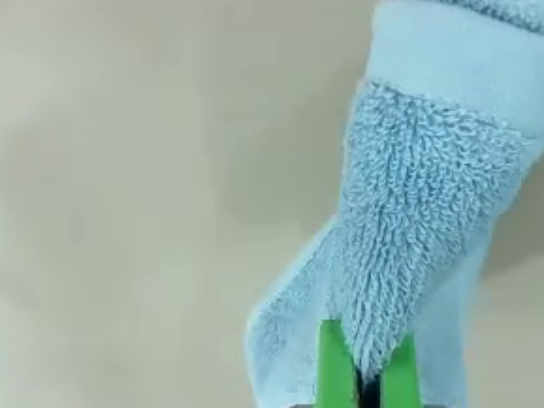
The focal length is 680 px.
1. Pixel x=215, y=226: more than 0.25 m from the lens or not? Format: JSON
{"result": true}
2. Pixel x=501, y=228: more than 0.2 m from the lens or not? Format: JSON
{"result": true}
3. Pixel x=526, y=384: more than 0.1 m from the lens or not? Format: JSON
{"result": true}
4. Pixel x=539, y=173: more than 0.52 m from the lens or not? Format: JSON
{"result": false}
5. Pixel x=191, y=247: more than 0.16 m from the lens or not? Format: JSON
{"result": true}
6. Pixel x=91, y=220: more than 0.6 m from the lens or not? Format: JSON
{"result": false}
